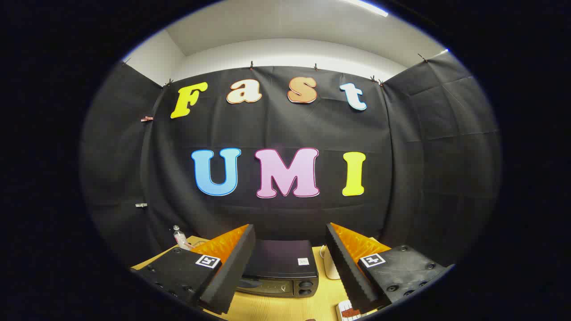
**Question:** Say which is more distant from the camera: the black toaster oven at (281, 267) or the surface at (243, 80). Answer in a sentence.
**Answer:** Of the black toaster oven at (281, 267) and the surface at (243, 80), the more distant from the viewpoint is the surface at (243, 80).

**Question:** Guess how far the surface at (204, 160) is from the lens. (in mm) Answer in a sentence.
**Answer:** Along the camera's viewing axis, the surface at (204, 160) is 771 millimeters out.

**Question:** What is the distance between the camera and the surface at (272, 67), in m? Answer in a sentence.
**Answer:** From where the picture was taken, the surface at (272, 67) is about 0.842 meters away.

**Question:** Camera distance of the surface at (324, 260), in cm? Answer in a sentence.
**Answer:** From where the picture was taken, the surface at (324, 260) is about 50.3 centimeters away.

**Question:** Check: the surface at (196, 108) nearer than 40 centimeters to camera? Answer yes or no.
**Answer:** no

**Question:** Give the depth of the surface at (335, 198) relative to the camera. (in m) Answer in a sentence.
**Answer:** The estimated depth of the surface at (335, 198) from the camera is 0.803 meters.

